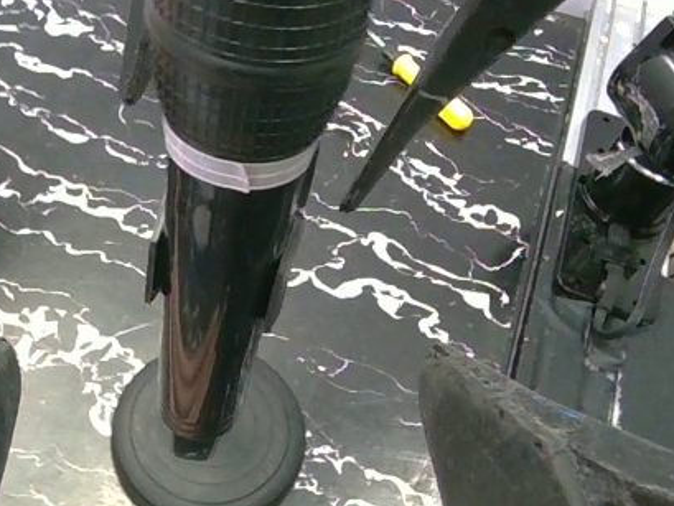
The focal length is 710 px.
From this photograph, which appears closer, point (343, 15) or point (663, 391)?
point (343, 15)

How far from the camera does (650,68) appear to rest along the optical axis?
0.47 meters

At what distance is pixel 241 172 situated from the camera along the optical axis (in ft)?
0.52

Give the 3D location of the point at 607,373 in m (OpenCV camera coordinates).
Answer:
(0.171, 0.078, 0.486)

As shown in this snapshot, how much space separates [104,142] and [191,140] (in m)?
0.39

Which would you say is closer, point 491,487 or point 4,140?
point 491,487

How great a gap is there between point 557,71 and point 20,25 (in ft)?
1.54

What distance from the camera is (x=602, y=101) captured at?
2.160 ft

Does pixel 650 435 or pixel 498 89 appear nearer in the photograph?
pixel 650 435

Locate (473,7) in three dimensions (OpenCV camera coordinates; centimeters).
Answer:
(3.7, -6.9, 21.0)

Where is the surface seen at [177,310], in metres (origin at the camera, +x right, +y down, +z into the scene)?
(-0.050, 0.018, 0.215)

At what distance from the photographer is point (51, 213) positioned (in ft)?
1.53

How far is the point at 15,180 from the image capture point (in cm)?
47.6

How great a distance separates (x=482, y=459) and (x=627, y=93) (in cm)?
42.8

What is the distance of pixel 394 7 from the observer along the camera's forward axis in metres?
0.68

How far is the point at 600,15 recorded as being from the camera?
0.74m

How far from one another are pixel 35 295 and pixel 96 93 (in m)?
0.19

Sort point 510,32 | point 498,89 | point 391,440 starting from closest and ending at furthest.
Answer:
1. point 510,32
2. point 391,440
3. point 498,89

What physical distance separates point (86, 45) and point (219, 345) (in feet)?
1.44

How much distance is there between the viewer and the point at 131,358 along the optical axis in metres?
0.42

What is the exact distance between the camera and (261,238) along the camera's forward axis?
180 millimetres

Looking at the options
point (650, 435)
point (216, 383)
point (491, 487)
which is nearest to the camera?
point (491, 487)

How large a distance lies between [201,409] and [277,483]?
5.89 inches
